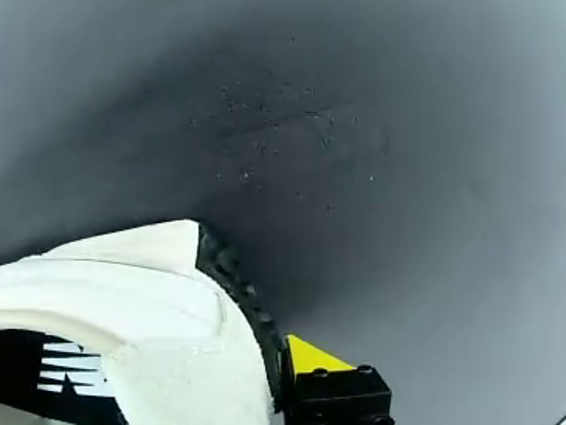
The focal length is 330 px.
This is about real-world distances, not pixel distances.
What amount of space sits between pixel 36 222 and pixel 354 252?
0.155 meters

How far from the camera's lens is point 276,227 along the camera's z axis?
0.142 metres

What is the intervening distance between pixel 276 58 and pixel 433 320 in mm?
152

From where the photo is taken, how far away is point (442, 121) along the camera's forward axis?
149mm

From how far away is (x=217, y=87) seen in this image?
136 millimetres

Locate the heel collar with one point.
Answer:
(207, 411)

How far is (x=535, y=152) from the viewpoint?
6.23 inches

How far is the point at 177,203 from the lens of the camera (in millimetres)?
137

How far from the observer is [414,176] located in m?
0.148

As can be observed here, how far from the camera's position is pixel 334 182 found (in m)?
0.144

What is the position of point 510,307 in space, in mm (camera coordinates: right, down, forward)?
(142, 58, 161)

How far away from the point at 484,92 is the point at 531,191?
0.067m

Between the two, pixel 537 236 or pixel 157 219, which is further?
pixel 537 236

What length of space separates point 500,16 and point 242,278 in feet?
0.747

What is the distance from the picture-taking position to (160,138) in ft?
0.440

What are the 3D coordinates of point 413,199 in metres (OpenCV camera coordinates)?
(0.063, -0.006, 0.149)

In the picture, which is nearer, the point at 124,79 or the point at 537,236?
the point at 124,79
